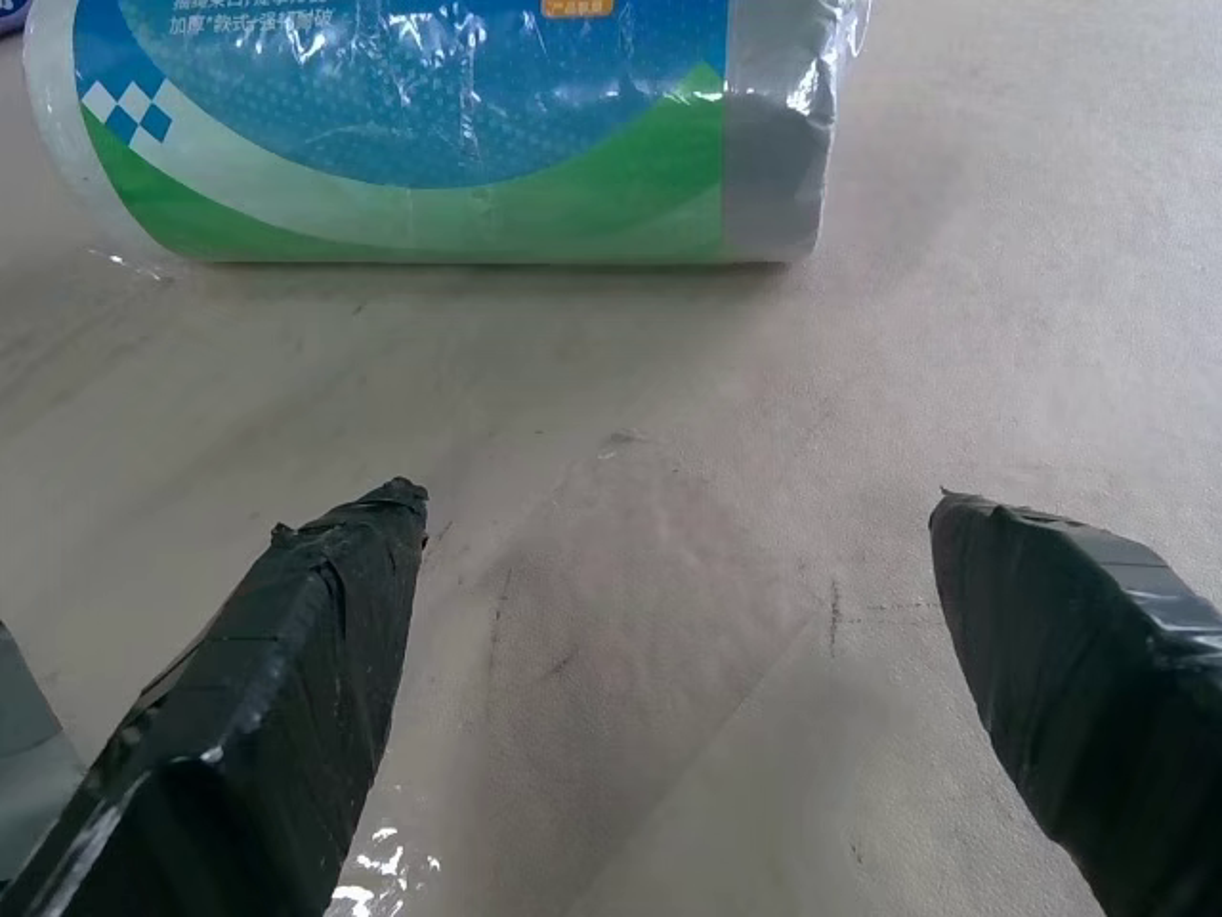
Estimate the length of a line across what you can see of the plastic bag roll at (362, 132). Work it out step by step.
Real size: about 16.3 cm
Opposite edges: (42, 132), (833, 132)
Apparent size = 833 - 42 = 791 px
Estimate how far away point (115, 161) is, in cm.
15.8
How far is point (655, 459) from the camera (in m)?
0.139
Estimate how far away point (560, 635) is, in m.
0.121
